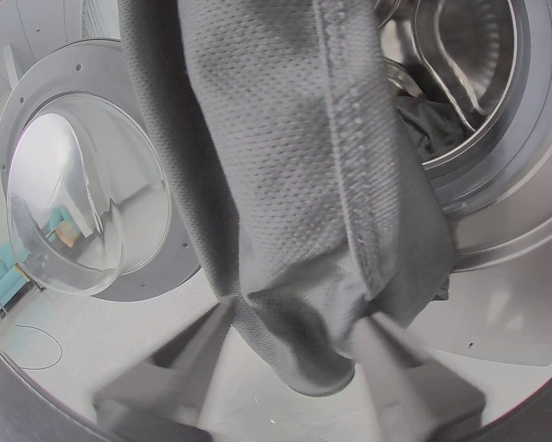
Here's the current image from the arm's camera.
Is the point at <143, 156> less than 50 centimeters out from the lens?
yes
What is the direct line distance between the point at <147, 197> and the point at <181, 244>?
9.2 centimeters
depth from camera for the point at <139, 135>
24.3 centimeters
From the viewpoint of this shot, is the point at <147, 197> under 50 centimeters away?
yes
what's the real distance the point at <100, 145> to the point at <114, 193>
7.5 centimeters
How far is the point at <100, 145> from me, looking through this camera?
23.5 centimeters
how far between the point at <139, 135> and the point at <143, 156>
3.0 centimeters
